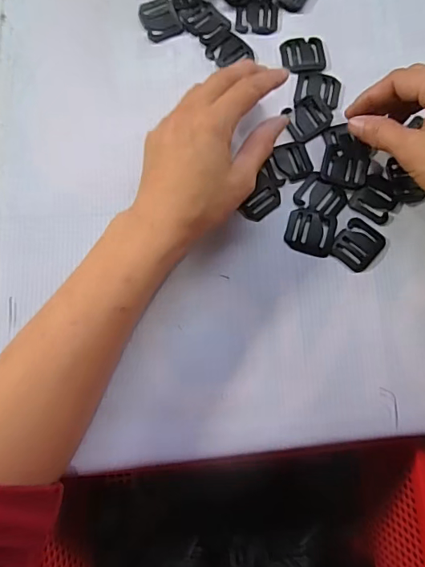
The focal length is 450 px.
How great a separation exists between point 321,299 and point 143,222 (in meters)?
0.14

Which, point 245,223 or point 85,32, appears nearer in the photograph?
point 245,223

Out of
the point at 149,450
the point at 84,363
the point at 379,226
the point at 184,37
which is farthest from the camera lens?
the point at 184,37

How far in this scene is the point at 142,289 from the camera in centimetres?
26.9

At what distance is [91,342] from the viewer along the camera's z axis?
256mm

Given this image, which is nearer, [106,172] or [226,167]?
[226,167]

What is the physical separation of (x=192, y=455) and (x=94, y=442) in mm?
66

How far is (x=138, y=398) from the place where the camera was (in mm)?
303

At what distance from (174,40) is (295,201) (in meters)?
0.17

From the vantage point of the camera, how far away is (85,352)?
0.26m

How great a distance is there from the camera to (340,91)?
0.35m

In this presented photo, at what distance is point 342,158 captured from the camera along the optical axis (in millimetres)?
340

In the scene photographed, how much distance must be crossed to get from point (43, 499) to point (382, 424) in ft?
0.71

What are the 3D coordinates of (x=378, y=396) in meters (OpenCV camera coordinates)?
(0.114, 0.077, 0.305)

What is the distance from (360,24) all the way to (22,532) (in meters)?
0.44

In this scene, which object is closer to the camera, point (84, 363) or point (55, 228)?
point (84, 363)

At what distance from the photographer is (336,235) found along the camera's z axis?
32.6cm

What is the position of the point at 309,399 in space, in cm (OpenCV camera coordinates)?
(6.6, 7.9, 30.4)

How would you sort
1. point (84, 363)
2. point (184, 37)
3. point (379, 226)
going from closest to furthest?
1. point (84, 363)
2. point (379, 226)
3. point (184, 37)

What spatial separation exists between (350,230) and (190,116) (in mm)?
142

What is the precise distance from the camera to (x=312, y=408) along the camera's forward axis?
0.994 ft

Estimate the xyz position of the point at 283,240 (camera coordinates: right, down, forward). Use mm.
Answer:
(52, -32, 329)

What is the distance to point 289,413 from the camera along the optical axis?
0.992 ft
